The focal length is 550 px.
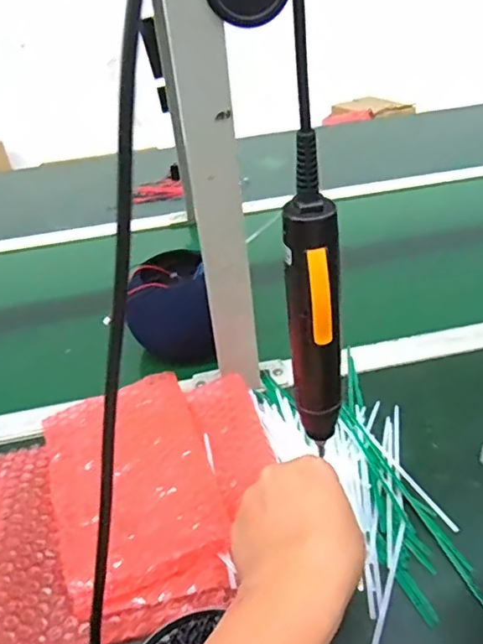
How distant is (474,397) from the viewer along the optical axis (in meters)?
0.55

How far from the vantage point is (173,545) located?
0.42 meters

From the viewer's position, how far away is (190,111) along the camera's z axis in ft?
1.38

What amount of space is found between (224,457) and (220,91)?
30.7 cm

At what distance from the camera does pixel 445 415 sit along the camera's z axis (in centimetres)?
52.9

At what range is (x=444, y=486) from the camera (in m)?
0.47

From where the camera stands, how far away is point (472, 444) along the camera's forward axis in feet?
1.65

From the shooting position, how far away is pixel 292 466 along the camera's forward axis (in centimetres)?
37.0

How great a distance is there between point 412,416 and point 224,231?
0.25 m

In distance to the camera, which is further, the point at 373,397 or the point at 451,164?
the point at 451,164

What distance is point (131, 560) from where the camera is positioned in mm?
420

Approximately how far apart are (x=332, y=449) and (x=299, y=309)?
217 mm

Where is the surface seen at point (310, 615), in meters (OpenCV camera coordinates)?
(0.035, 0.149, 0.287)

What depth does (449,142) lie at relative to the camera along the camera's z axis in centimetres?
164.9

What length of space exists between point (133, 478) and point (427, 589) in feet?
0.79

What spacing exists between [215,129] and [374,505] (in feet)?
1.07

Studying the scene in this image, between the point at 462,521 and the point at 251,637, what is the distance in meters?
0.23

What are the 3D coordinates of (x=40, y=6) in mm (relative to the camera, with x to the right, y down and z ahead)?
(-839, -1320, 2276)

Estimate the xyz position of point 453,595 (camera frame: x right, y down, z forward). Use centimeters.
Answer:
(15.0, 19.4, 39.6)

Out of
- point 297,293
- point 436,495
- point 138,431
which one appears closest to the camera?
point 297,293

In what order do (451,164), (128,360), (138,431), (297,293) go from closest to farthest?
(297,293) → (138,431) → (128,360) → (451,164)

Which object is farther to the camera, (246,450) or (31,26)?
(31,26)
